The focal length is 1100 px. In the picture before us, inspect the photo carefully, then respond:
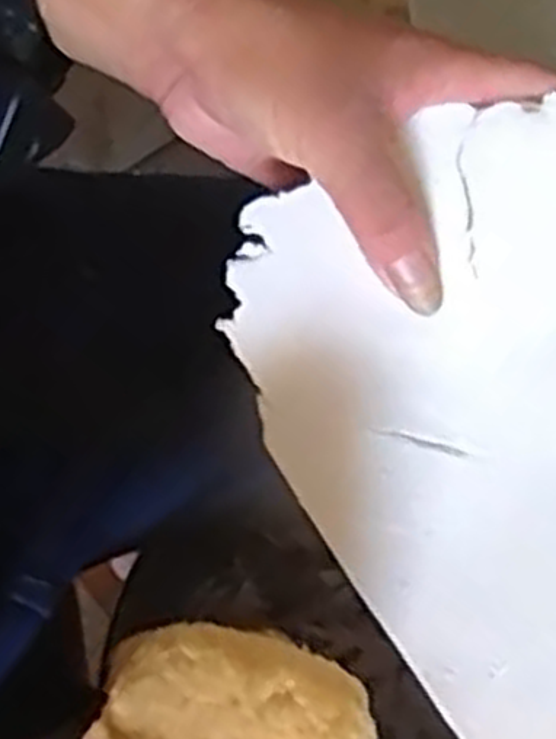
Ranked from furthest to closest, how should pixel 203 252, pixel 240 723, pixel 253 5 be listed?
pixel 203 252 → pixel 253 5 → pixel 240 723

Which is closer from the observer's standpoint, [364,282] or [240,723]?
[240,723]

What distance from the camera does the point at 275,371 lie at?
12.58 inches

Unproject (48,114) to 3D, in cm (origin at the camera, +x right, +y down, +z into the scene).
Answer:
(-7.4, -8.3, 35.2)

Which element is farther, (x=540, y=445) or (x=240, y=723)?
(x=540, y=445)

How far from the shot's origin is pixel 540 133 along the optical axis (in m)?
0.330

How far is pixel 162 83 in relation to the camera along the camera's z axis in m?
0.330

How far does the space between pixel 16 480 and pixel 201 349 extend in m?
0.100

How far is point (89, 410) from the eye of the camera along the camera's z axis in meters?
0.450

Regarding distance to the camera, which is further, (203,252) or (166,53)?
(203,252)

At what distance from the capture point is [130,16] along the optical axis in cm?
32.3

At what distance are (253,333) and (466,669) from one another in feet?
0.354

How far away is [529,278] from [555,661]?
10.6 centimetres

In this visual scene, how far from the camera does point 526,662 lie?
0.961 feet

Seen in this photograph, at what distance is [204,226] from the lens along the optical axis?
49.3 centimetres

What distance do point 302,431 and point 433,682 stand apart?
2.94 inches

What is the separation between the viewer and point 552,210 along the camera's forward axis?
0.325 meters

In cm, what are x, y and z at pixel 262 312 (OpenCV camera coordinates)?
(-0.4, -1.7, 32.4)

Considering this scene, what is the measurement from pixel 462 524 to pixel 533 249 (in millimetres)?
83

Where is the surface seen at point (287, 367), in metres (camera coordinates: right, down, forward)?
(0.003, -0.001, 0.320)

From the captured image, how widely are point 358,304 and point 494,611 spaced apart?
92 millimetres

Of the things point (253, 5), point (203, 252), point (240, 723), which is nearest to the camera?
point (240, 723)

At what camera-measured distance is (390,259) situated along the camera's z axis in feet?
1.029
